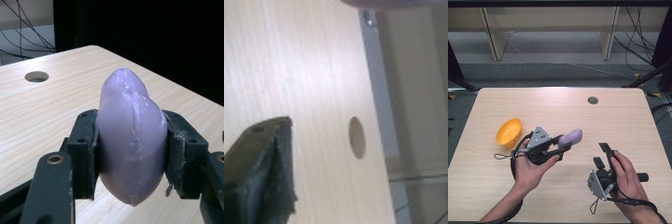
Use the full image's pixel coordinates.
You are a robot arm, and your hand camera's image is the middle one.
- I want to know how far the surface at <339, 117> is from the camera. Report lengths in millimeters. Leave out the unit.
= 450
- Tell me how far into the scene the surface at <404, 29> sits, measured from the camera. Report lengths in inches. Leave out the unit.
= 73.4
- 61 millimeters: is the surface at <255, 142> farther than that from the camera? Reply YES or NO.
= YES
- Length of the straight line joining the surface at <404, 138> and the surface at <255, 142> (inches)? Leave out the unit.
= 73.3
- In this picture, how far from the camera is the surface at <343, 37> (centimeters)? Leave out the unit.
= 49.7
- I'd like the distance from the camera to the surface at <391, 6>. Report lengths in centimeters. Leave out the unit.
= 14.8
